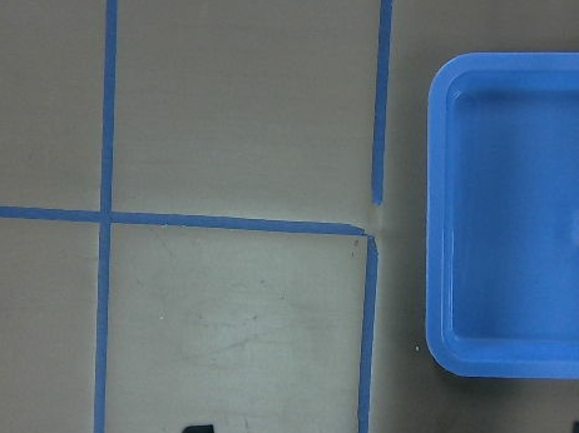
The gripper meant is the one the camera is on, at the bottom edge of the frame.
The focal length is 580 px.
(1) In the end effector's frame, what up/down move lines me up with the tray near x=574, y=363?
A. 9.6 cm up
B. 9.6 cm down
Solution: B
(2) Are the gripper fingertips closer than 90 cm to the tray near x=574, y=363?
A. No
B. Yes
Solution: B
